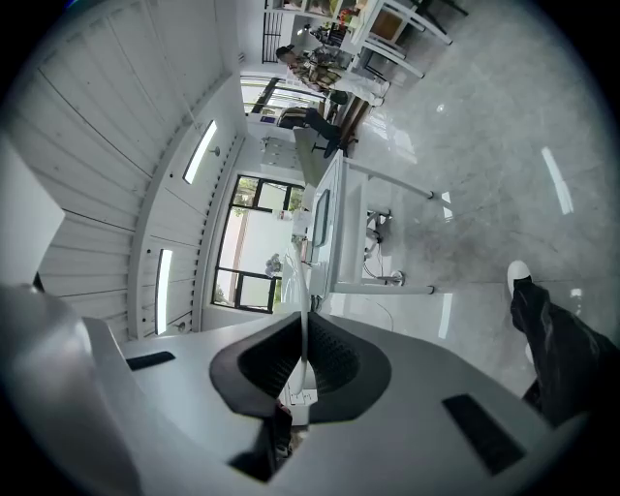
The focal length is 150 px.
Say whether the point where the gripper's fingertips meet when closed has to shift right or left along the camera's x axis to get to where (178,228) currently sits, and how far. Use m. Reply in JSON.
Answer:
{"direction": "left", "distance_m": 2.329}

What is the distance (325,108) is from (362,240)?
4186mm

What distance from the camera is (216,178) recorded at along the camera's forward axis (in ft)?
10.331

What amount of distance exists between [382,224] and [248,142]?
4298 mm

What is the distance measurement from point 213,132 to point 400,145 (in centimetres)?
280.9

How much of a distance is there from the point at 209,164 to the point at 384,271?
382.9 centimetres

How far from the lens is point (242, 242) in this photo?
11.832 ft

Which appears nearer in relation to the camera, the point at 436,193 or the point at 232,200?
the point at 436,193

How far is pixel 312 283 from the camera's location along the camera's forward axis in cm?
66.6

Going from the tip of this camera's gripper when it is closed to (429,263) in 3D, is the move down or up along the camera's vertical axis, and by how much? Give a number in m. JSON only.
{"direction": "down", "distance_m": 0.089}

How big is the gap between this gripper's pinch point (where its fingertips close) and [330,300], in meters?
2.601

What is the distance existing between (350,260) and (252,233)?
3.318m

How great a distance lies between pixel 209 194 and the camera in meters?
3.027

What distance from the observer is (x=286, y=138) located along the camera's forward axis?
11.583 feet

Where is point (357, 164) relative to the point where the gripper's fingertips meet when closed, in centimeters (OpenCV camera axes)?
(29.7, -51.7, 65.9)

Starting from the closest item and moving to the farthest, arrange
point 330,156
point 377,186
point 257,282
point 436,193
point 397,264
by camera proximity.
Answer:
point 436,193
point 397,264
point 377,186
point 330,156
point 257,282

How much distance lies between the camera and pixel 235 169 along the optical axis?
3477 millimetres

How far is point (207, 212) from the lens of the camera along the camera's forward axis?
10.234 feet

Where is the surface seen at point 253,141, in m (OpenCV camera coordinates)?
(-1.593, -2.993, 3.639)

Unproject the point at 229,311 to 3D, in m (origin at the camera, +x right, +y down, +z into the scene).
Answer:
(-1.875, 1.603, 3.074)

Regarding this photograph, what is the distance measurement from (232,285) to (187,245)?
147.7cm

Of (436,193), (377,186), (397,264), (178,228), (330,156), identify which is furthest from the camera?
(330,156)

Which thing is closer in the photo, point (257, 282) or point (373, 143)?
point (373, 143)

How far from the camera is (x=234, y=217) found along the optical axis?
11.951 feet

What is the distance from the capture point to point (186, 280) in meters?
2.575

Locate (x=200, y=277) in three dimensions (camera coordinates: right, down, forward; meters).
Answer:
(-2.507, 0.777, 2.926)

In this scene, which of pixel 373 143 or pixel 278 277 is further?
pixel 278 277
